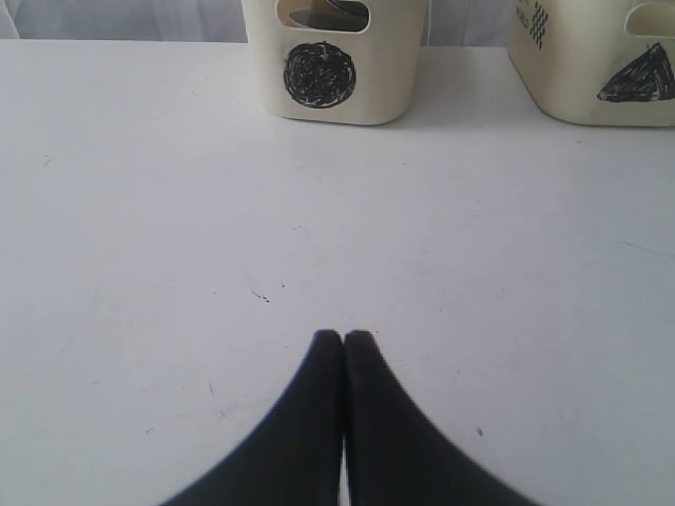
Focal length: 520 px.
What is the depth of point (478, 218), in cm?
39.9
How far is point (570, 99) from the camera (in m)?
0.49
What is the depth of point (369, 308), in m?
0.32
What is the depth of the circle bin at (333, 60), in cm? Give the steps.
Real size ≈ 14.9 cm
Edge pixels: (253, 62), (416, 62)
Size in the image = 416 - 253 = 163 px
Distance = focal length × real size / size in the image = 520 × 14.9 / 163 = 47.5 cm
